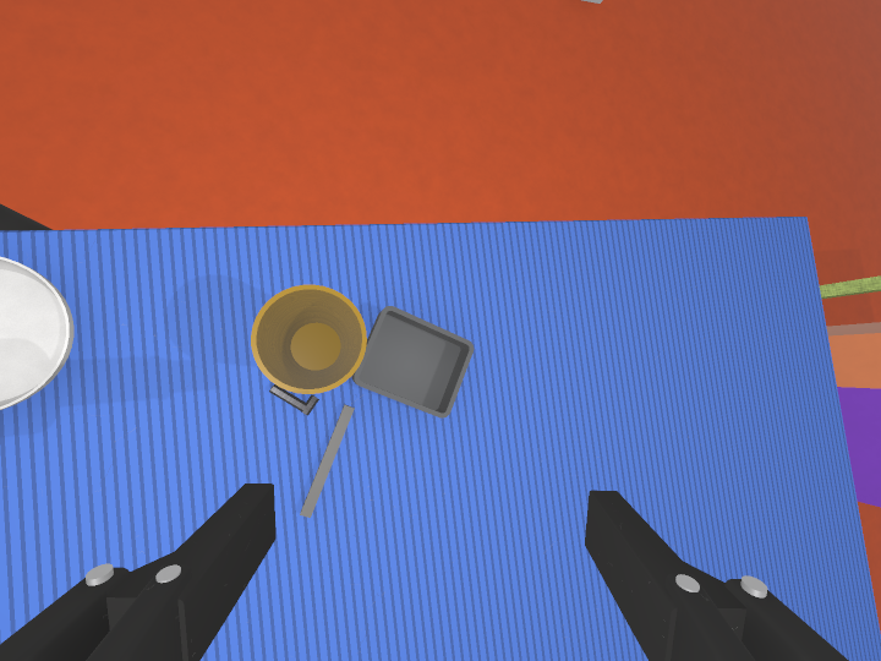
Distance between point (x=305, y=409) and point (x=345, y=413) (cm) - 3 cm
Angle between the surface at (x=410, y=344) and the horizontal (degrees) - 0°
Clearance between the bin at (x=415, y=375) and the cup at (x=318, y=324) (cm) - 1 cm
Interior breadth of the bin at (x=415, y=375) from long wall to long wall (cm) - 7 cm
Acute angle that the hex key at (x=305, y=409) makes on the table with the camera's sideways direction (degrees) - 33°
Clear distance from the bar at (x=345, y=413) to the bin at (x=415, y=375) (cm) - 2 cm
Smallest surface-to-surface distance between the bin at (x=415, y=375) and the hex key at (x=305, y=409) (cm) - 3 cm
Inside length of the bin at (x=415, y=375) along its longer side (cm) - 8 cm
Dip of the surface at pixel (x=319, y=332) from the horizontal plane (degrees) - 0°
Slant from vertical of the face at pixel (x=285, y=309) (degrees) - 6°
